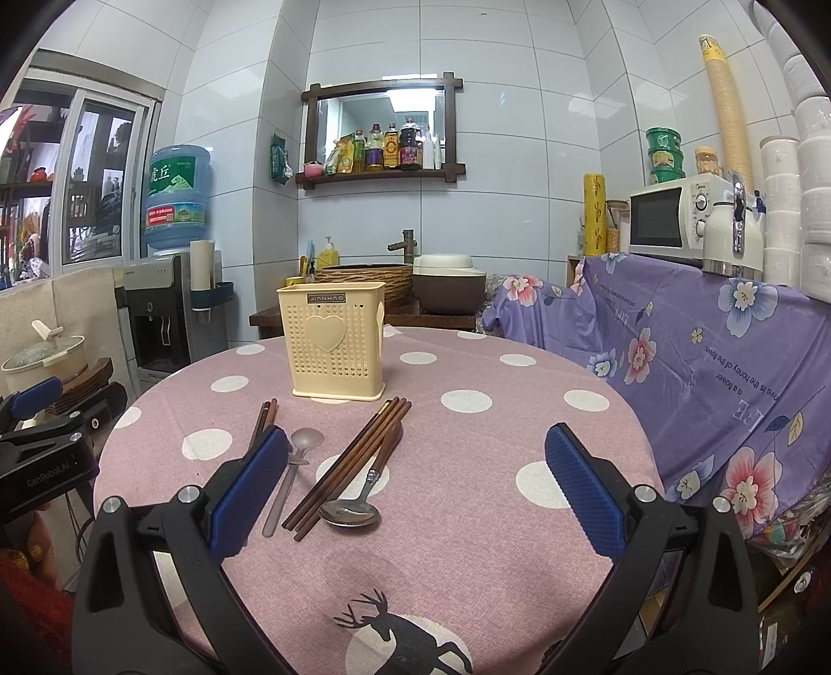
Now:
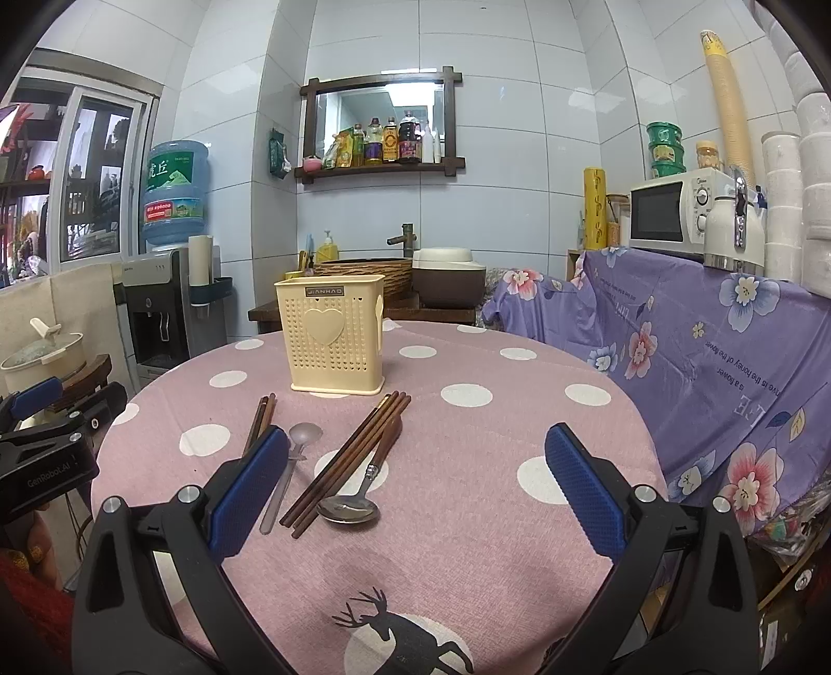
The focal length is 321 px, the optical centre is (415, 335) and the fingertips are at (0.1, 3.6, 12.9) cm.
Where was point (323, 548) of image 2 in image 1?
[325, 550]
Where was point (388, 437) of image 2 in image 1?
[388, 443]
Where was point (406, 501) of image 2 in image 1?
[406, 505]
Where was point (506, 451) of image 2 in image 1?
[505, 456]
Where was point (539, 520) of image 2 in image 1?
[538, 523]
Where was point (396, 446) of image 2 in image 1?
[397, 451]
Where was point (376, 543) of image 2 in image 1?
[377, 546]
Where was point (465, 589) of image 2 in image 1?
[464, 590]
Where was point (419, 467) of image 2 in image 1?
[419, 471]
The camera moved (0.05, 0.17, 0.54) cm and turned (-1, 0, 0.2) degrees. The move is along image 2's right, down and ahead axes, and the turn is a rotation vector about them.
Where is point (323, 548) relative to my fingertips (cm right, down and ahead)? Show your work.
Match in image 1: (325, 550)
Lens distortion: too large to triangulate
Depth by eye ≈ 18.5 cm
Right of the camera ≈ -6.6 cm
Down from the camera ≈ 15.2 cm
From the fingertips = (right, down, depth) − fingertips = (-6.6, 15.2, 18.5) − (0.1, 3.6, 12.9) = (-6.7, 11.6, 5.6) cm
Between the fingers? no
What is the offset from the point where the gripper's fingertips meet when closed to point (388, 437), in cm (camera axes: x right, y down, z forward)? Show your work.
Match in image 1: (388, 443)
Lens distortion: small
Without the rotation = (388, 443) rotated by (1, 0, -0.2) degrees = (389, 437)
Parallax in x = 389 − 388 = 1 px, too small to triangulate
Depth by eye ≈ 31.7 cm
Right of the camera ≈ -2.9 cm
Down from the camera ≈ 10.5 cm
From the fingertips = (right, down, depth) − fingertips = (-2.9, 10.5, 31.7) − (0.1, 3.6, 12.9) = (-3.0, 6.9, 18.8) cm
Between the fingers? no
